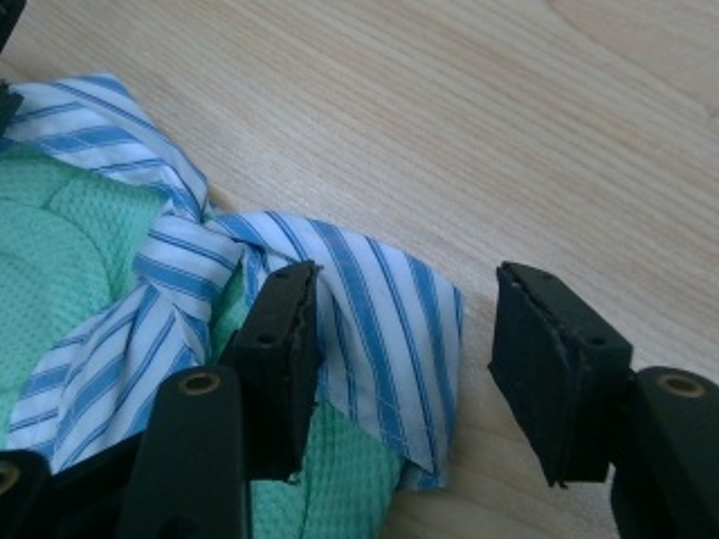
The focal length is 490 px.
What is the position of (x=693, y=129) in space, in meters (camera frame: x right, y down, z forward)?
(0.087, -0.037, 0.126)

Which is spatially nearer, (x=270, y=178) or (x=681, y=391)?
(x=681, y=391)

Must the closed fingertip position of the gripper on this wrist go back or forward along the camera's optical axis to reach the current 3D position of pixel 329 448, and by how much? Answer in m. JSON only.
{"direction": "back", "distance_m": 0.022}

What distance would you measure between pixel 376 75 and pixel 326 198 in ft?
0.133

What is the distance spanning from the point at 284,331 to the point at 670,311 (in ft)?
0.320

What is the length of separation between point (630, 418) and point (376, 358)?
45 millimetres

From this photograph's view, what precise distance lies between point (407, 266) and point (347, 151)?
5.7 centimetres

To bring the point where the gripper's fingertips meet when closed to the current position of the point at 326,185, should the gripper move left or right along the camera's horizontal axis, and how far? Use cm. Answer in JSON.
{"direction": "left", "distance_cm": 1.9}

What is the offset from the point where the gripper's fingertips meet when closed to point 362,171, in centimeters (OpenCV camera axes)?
(-0.9, -3.4, 2.4)

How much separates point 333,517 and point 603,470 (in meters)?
0.048

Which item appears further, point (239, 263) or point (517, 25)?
point (517, 25)

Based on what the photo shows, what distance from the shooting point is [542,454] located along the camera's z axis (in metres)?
0.079

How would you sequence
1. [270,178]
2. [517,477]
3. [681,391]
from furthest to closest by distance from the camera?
[270,178]
[517,477]
[681,391]

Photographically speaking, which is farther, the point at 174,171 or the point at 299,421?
the point at 174,171

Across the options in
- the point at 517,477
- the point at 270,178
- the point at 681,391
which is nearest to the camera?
the point at 681,391

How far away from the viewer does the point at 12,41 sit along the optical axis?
0.165 m

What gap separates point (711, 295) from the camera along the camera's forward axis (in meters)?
0.116

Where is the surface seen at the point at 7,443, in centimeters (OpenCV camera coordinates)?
(-8.1, 4.0, 11.3)

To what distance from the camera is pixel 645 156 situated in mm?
126

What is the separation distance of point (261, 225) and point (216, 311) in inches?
0.83

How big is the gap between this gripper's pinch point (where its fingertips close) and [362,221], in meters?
0.029

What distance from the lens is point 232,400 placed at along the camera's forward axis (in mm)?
63

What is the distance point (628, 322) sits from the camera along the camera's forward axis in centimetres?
11.7

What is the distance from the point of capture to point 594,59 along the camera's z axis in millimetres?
134

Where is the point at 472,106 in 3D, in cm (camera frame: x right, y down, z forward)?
(3.2, -4.6, 13.6)

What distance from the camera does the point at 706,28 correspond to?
132 millimetres

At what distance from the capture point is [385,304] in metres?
0.090
